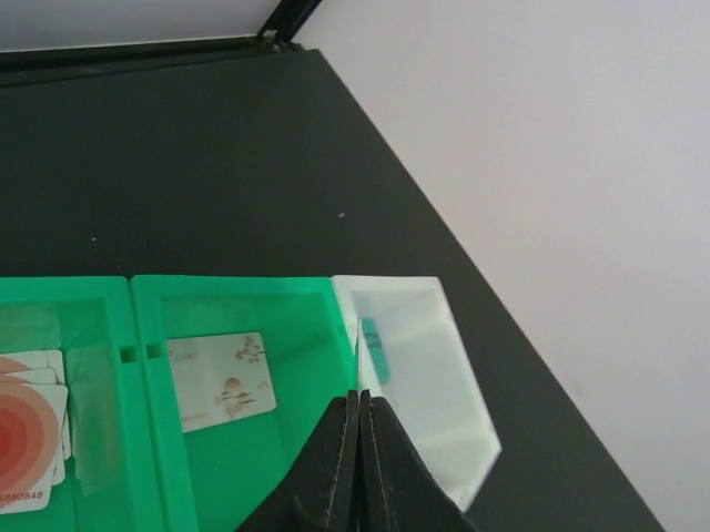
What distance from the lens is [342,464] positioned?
64 millimetres

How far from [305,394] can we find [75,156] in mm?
215

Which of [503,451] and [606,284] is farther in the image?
[606,284]

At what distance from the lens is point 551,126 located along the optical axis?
490 mm

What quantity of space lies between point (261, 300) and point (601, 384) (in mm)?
551

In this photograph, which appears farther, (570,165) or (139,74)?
(570,165)

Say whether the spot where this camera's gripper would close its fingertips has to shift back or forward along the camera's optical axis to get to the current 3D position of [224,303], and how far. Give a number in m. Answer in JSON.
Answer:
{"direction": "forward", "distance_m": 0.138}

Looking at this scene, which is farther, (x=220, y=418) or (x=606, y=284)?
(x=606, y=284)

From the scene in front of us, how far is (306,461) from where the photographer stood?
0.064m

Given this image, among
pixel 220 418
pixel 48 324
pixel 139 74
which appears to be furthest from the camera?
pixel 139 74

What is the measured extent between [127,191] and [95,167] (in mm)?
24

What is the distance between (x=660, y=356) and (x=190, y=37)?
680 mm

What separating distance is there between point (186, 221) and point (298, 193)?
0.128m

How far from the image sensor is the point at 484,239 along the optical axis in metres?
0.588

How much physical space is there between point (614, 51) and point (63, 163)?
0.498 m

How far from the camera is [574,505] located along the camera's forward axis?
0.506m

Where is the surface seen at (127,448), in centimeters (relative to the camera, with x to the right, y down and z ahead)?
(-8.5, 6.6, 16.0)

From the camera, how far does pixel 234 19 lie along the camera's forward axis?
1.651 ft

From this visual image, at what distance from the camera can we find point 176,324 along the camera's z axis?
24.2 centimetres

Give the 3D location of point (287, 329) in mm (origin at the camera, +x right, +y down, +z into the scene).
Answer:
(-45, 40, 288)

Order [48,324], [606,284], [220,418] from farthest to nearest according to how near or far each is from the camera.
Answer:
[606,284], [220,418], [48,324]

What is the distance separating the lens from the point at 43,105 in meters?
0.283

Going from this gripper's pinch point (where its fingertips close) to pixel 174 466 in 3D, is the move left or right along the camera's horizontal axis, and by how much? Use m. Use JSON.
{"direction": "left", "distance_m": 0.070}

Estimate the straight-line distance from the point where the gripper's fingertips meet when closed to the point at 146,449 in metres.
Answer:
0.111

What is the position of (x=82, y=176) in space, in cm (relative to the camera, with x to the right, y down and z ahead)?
(-17.7, -6.0, 27.9)

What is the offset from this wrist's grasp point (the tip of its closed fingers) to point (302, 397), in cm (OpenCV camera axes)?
(-3.5, 4.9, 18.4)

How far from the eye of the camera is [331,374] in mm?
261
